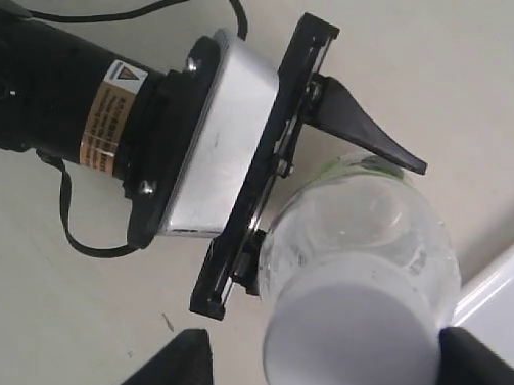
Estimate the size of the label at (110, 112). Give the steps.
Physical span ≈ 5.2 cm
Opposite edges: (91, 167), (129, 64)
Apparent span = √((129 - 91)² + (167 - 64)²) = 110 px
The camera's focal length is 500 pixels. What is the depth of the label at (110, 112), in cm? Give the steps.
Depth = focal length × physical span / apparent span = 500 × 5.2 / 110 = 23.6 cm
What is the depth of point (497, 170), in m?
0.33
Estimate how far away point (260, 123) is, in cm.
18.0
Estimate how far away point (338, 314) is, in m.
0.11
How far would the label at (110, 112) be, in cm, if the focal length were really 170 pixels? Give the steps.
Depth = focal length × physical span / apparent span = 170 × 5.2 / 110 = 8.0 cm
